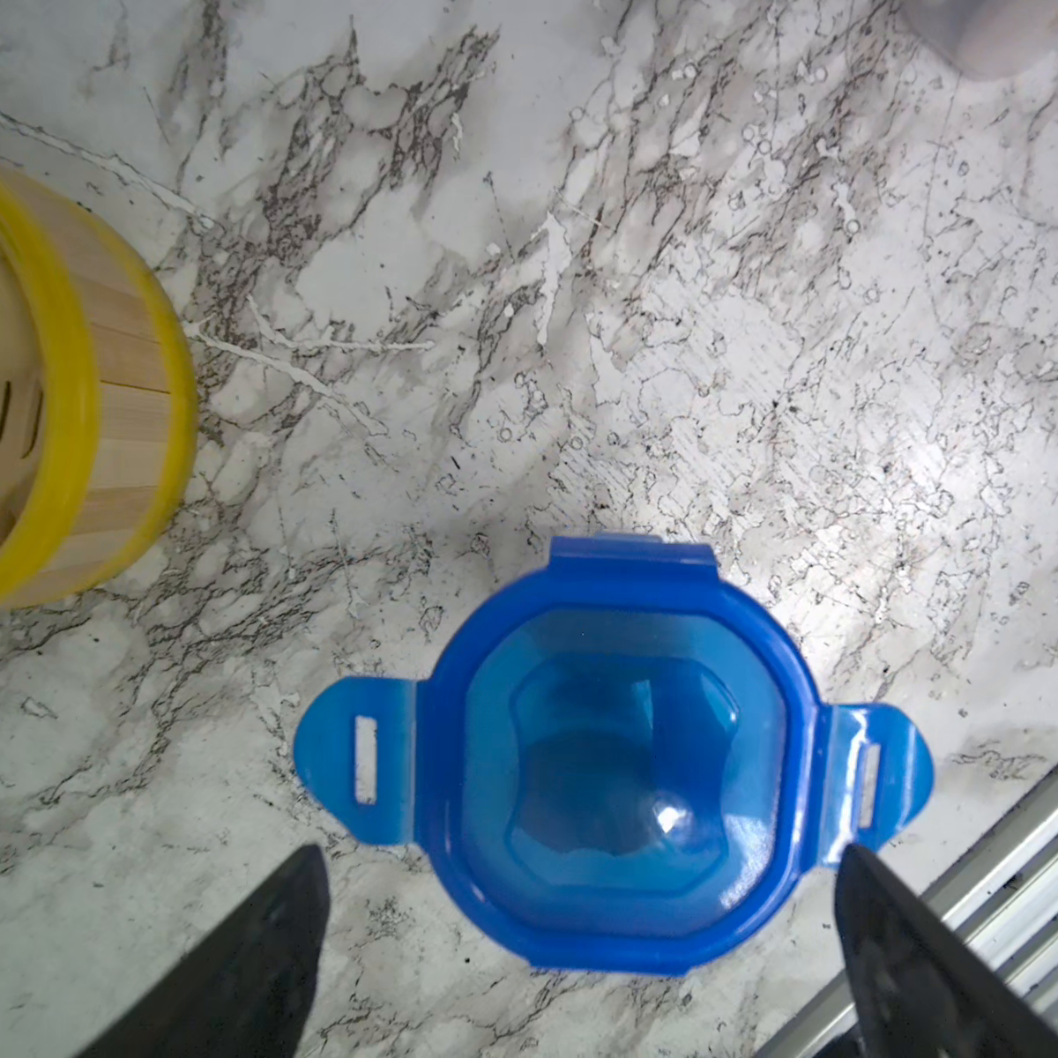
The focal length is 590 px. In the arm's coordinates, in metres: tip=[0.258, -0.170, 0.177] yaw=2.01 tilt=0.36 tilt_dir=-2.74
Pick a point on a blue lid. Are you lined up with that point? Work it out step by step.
Blue lid: at (622, 773)
Spot straight below the gripper: (566, 805)
Error right in the picture ≈ 0.011 m
Error up in the picture ≈ 0.006 m
Picture right, in the arm's axes = (cos(yaw), sin(yaw)) = (cos(2.01), sin(2.01)) = (-0.425, 0.905)
Picture up, in the arm's axes = (-sin(yaw), cos(yaw)) = (-0.905, -0.425)
Move = error right × picture right + error up × picture up = 0.011 × (-0.425, 0.905) + 0.006 × (-0.905, -0.425) = (-0.010, 0.007) m
Goal = tip + move = (0.258, -0.170) + (-0.010, 0.007) = (0.248, -0.163) m
Distance to move = √((-0.010)² + 0.007²) = 0.012 m
Lined up (within 0.02 m)? 0.012 < 0.02, so yes
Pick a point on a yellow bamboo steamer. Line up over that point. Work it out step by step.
Yellow bamboo steamer: at (81, 435)
Spot straight below the gripper: (566, 805)
Error right in the picture ≈ -0.156 m
Error up in the picture ≈ 0.072 m
Picture right, in the arm's axes = (cos(yaw), sin(yaw)) = (cos(2.01), sin(2.01)) = (-0.425, 0.905)
Picture up, in the arm's axes = (-sin(yaw), cos(yaw)) = (-0.905, -0.425)
Move = error right × picture right + error up × picture up = -0.156 × (-0.425, 0.905) + 0.072 × (-0.905, -0.425) = (0.001, -0.172) m
Goal = tip + move = (0.258, -0.170) + (0.001, -0.172) = (0.259, -0.342) m
Distance to move = √(0.001² + (-0.172)²) = 0.172 m
Lined up already (within 0.02 m)? 0.172 ≥ 0.02, so no
